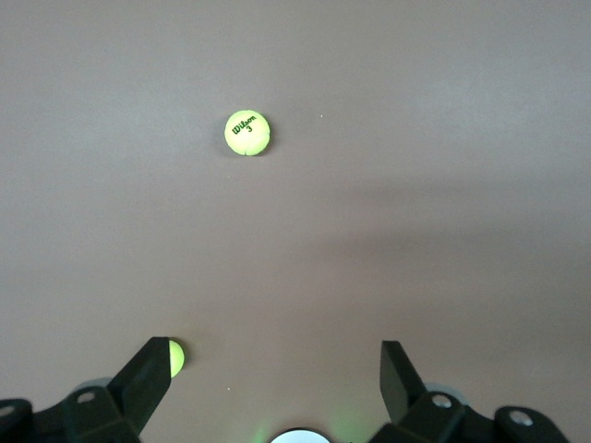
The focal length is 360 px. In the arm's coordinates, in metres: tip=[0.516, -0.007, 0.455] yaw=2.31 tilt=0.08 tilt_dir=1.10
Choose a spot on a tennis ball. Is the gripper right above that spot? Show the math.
Tennis ball: pixel (247, 133)
Going straight down, the gripper lands at: (284, 217)
Offset right in the image ≈ -0.052 m
Offset up in the image ≈ 0.137 m
Image right, in the arm's axes = (cos(yaw), sin(yaw)) = (cos(2.31), sin(2.31)) = (-0.674, 0.739)
Image up, in the arm's axes = (-sin(yaw), cos(yaw)) = (-0.739, -0.674)
Move = offset right × image right + offset up × image up = -0.052 × (-0.674, 0.739) + 0.137 × (-0.739, -0.674) = (-0.066, -0.131) m
Target = tip + move = (0.516, -0.007) + (-0.066, -0.131) = (0.450, -0.138) m
Length of the move = √((-0.066)² + (-0.131)²) = 0.147 m
Lined up (within 0.02 m)? 0.147 ≥ 0.02, so no
